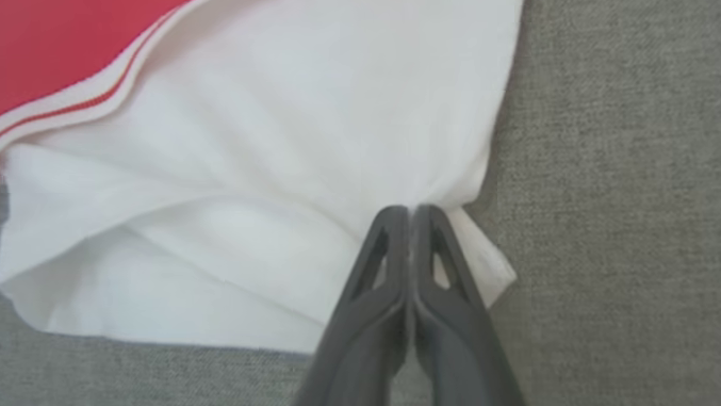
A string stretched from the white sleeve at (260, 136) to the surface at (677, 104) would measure 4 inches.
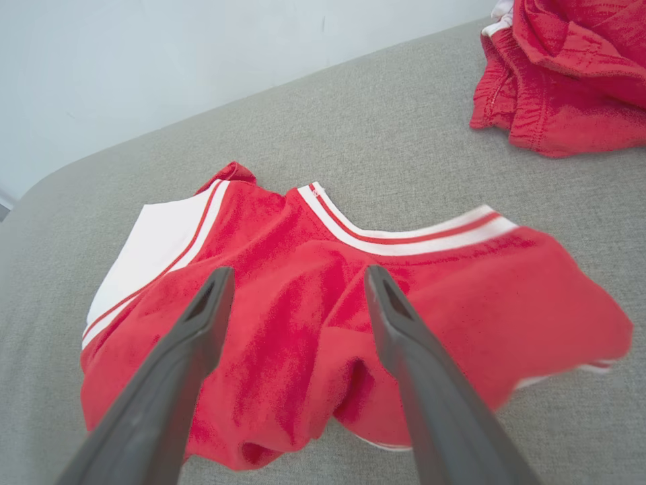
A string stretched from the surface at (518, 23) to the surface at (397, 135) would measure 4 inches.
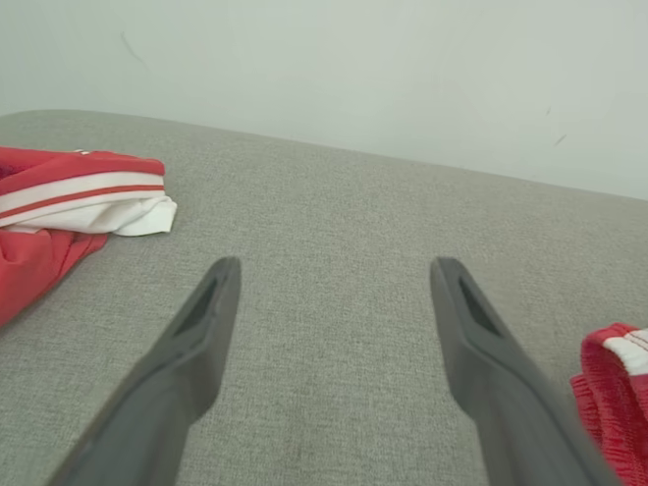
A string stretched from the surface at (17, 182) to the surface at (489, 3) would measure 20 inches.
